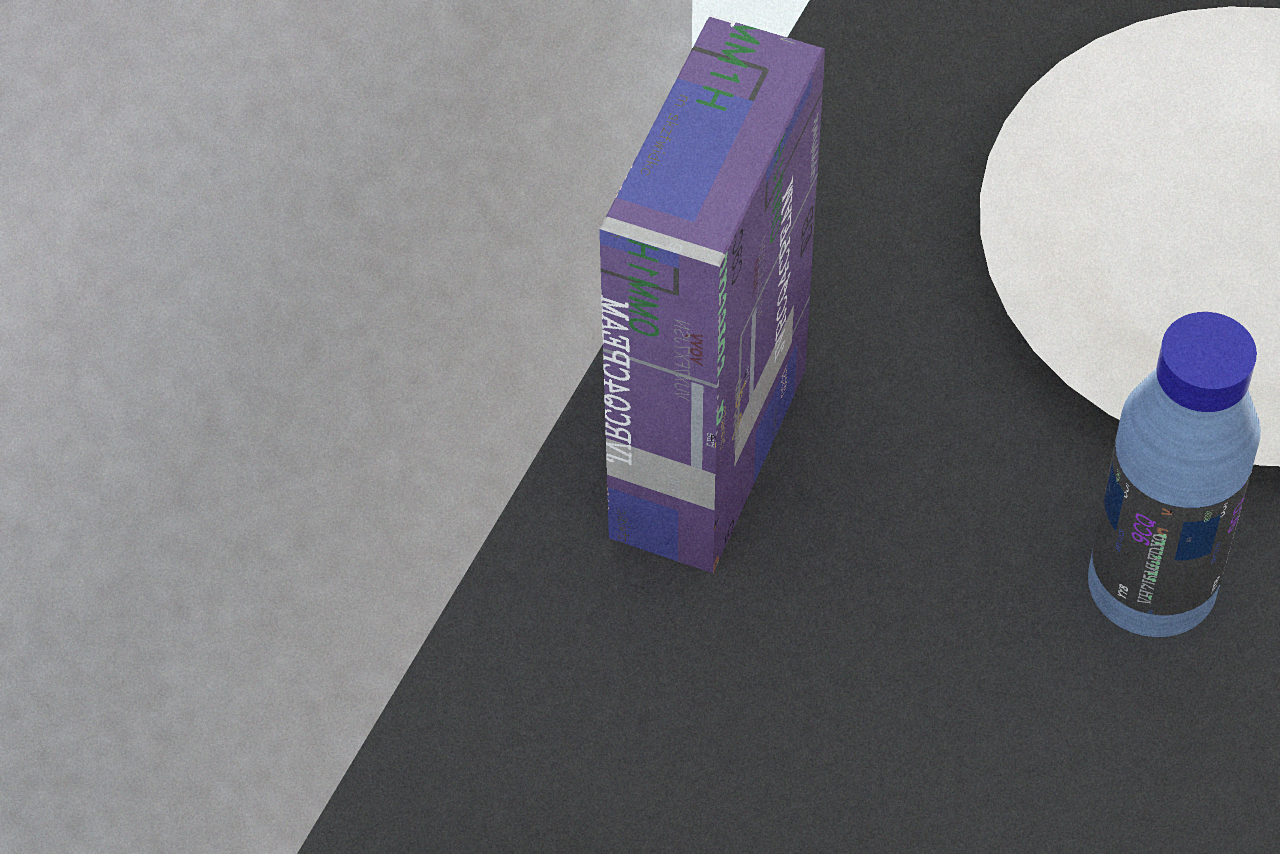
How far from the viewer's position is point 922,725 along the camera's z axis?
108.6 centimetres

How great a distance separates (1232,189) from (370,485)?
635 mm

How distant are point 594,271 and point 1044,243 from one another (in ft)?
2.579

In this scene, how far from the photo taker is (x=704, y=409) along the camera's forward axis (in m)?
1.037

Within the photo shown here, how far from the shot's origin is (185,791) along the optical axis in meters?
1.619

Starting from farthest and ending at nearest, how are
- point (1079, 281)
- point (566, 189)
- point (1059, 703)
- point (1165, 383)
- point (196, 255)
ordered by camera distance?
point (566, 189) > point (196, 255) > point (1079, 281) > point (1059, 703) > point (1165, 383)

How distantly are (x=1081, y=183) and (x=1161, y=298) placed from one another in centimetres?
5.8

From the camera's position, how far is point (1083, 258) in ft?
3.901

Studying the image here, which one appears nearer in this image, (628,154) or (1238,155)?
(1238,155)

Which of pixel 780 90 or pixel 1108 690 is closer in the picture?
pixel 780 90

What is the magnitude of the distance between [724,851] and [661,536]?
118mm

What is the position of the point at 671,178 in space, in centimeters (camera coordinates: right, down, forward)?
(1.0, -7.8, 98.8)

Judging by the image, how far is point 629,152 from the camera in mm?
1928

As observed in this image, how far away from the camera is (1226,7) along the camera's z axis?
1.243 metres

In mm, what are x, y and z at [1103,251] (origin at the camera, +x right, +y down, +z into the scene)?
(175, -66, 1194)

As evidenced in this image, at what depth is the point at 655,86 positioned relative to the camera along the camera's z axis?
1927 mm

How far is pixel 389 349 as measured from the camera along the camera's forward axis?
5.441 ft

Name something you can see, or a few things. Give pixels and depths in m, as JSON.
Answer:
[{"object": "box", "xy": [709, 289], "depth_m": 0.982}]
